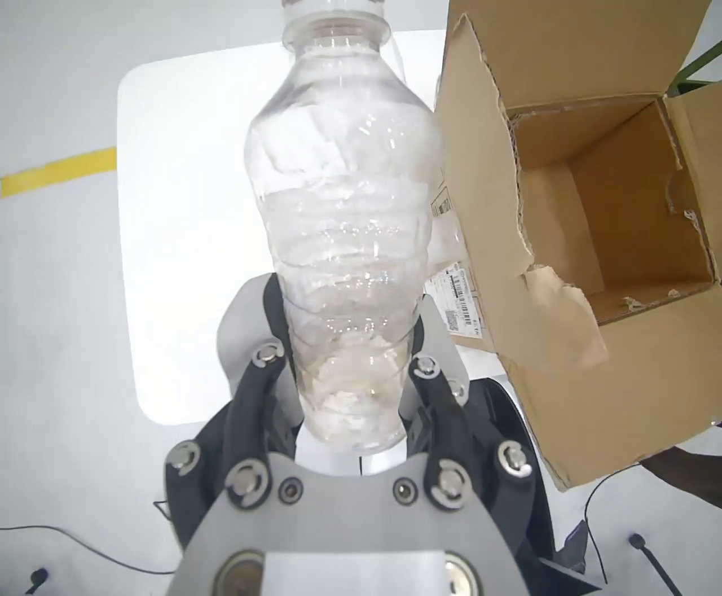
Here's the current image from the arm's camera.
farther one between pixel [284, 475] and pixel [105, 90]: pixel [105, 90]
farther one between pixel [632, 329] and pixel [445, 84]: pixel [632, 329]
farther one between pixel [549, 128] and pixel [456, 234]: pixel [549, 128]
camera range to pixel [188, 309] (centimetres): 39.7
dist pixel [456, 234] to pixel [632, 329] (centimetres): 19.6
